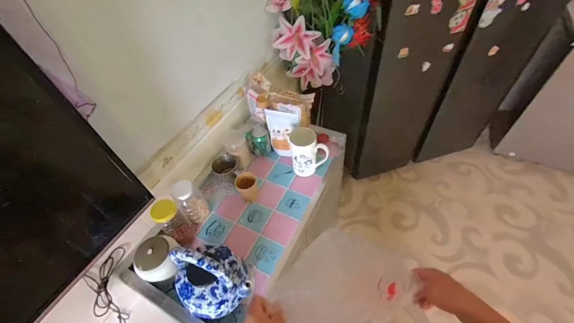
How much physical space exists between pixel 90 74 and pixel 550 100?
2194mm

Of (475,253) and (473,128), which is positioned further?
(473,128)

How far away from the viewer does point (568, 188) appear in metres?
1.528

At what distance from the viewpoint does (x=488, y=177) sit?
1672 mm

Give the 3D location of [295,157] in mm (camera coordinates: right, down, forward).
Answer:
(31, -14, 890)

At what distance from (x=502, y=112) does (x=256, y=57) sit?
5.370ft

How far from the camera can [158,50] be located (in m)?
0.755

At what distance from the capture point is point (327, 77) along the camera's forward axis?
4.012 feet

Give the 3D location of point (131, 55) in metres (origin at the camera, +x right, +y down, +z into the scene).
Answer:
(-0.419, -0.287, 0.692)

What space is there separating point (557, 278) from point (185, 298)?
67.90 inches

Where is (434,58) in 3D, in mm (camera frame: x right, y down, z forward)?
(657, -458, 1142)

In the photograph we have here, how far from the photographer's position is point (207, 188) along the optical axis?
0.893 metres

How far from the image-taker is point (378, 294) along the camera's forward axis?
130.1cm

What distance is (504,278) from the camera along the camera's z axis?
1.298 m

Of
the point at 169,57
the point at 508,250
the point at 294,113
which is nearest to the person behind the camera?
the point at 169,57

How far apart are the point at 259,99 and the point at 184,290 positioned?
665mm

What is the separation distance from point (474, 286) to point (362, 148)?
2.971 feet

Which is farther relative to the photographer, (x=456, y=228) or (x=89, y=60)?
(x=456, y=228)

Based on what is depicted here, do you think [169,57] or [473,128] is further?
[473,128]

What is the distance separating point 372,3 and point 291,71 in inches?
15.76

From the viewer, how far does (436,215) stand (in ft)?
5.017

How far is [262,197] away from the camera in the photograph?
1199 millimetres

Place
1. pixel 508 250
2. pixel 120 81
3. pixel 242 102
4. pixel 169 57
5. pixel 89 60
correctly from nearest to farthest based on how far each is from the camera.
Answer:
pixel 89 60 → pixel 120 81 → pixel 169 57 → pixel 242 102 → pixel 508 250
